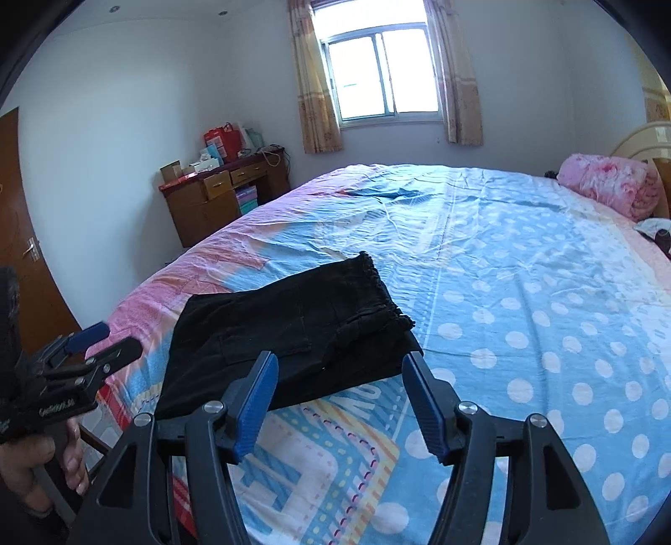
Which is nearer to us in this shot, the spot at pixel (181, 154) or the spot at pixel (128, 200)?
The spot at pixel (128, 200)
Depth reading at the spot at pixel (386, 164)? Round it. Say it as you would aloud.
Two hundred ten centimetres
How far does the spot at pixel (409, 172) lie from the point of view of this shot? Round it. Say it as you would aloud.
One hundred ten centimetres
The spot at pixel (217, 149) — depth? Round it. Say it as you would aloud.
One hundred ninety-six centimetres
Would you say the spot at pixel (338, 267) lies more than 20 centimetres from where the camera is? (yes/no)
Yes
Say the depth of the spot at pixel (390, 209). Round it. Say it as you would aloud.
Sixty-six centimetres
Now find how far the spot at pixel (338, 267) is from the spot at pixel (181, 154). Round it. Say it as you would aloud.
Two hundred thirty-four centimetres
